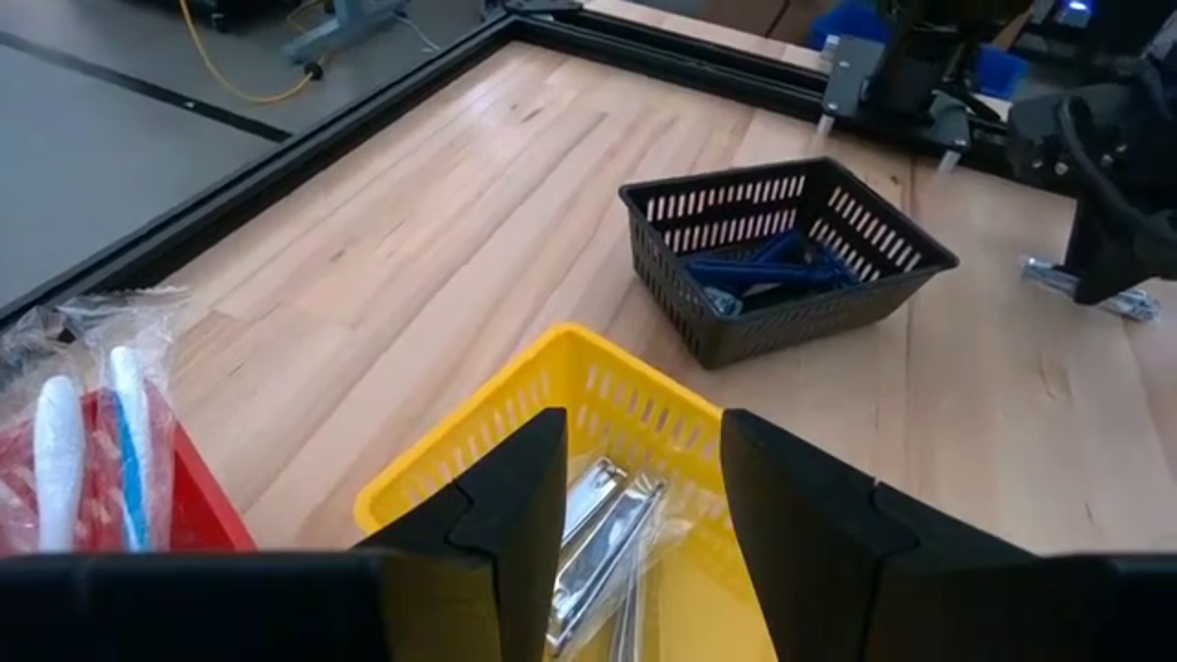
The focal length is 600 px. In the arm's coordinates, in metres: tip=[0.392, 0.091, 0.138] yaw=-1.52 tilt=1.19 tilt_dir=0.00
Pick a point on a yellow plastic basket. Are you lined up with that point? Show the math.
Yellow plastic basket: pixel (607, 396)
Where the gripper would land if it went straight down: below the picture
Error right in the picture: about 0.008 m
Error up in the picture: about 0.099 m
Picture right, in the arm's axes = (cos(yaw), sin(yaw)) = (cos(-1.52), sin(-1.52)) = (0.051, -0.999)
Picture up, in the arm's axes = (-sin(yaw), cos(yaw)) = (0.999, 0.051)
Move = error right * picture right + error up * picture up = 0.008 * (0.051, -0.999) + 0.099 * (0.999, 0.051) = (0.099, -0.003) m
Goal = tip + move = (0.392, 0.091) + (0.099, -0.003) = (0.491, 0.088) m
Length of the move = sqrt(0.099^2 + (-0.003)^2) = 0.099 m
Lined up (within 0.02 m)? 0.099 >= 0.02, so no
